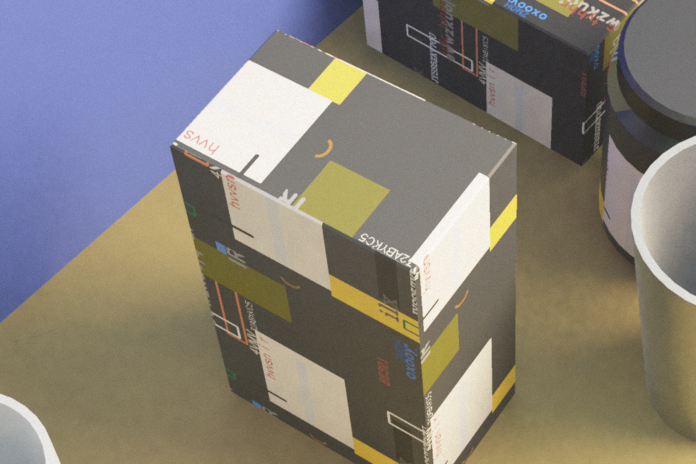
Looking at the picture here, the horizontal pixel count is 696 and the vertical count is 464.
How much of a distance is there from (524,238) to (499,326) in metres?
0.10

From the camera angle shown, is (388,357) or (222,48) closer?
(388,357)

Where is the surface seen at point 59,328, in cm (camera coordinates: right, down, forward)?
(-11.8, 3.9, 71.6)

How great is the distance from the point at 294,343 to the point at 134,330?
11.4 cm

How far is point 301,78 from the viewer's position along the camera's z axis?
1.894 feet

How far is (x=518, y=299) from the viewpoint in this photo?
0.71 meters

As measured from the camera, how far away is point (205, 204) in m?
0.58

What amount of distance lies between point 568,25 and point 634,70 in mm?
63

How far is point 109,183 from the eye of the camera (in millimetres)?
727

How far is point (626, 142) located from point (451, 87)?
5.21 inches

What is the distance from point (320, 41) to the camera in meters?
0.80

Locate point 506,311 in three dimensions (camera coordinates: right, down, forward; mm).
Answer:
(56, 28, 625)

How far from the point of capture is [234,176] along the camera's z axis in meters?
0.56

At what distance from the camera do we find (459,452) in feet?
2.14

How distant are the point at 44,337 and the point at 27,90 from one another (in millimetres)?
113

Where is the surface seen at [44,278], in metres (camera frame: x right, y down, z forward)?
(-0.125, 0.019, 0.727)

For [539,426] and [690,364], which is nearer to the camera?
[690,364]

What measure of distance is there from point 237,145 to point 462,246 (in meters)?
0.08

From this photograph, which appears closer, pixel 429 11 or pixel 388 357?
pixel 388 357

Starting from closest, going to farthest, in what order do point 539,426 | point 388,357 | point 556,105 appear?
point 388,357
point 539,426
point 556,105

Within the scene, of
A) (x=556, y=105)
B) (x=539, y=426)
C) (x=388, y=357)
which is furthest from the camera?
(x=556, y=105)

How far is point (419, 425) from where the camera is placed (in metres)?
0.61

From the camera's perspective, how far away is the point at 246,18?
740 mm
